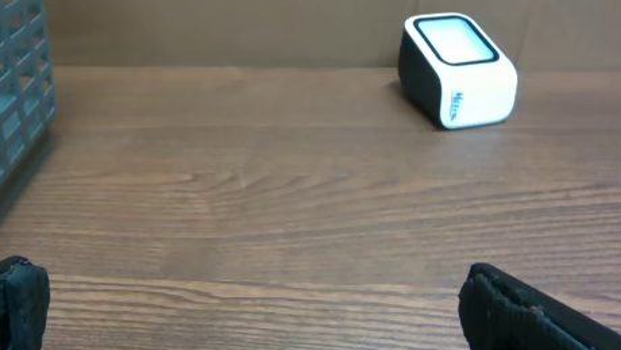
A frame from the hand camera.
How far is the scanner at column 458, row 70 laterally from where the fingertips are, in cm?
right by 21.1 cm
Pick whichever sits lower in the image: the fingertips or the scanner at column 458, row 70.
the fingertips
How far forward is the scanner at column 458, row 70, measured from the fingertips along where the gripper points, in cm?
approximately 35.4 cm
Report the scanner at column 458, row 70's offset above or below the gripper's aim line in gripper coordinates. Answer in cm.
down by 7.2 cm
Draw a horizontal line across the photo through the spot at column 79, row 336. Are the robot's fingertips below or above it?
above
